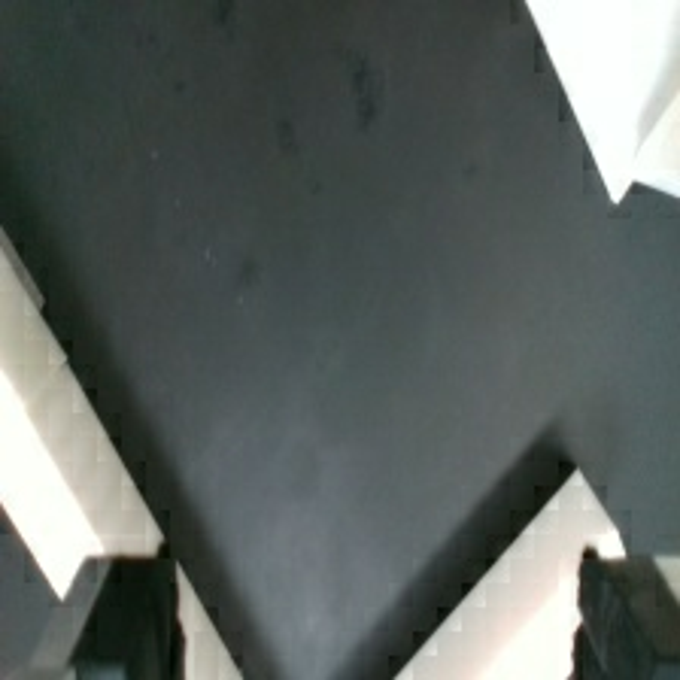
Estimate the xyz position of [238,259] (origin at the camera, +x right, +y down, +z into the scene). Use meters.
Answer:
(-0.042, -0.017, 0.187)

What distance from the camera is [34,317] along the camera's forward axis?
18.3cm

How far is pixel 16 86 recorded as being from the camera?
0.173 m

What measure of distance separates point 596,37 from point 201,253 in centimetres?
15.6

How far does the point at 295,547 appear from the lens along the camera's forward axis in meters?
0.209

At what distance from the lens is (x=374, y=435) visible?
0.202 meters

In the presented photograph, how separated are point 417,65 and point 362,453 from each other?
3.57 inches

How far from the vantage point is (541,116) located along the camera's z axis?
0.184 metres

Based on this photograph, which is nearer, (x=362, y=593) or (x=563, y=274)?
(x=563, y=274)

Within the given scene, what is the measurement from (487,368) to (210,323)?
0.113 metres

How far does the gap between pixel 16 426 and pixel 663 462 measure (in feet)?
0.841

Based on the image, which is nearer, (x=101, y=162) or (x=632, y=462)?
(x=101, y=162)

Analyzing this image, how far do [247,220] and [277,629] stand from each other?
0.343ft

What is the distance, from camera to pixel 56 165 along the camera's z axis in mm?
178

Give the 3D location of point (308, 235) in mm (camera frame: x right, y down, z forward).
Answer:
(-14, -22, 187)

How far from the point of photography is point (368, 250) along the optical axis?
189mm

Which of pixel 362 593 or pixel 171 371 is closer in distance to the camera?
pixel 171 371

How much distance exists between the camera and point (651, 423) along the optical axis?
0.679 ft

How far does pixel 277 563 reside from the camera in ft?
0.689

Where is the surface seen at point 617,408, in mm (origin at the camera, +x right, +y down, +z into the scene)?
(116, 18, 205)

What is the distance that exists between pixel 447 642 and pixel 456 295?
86 mm
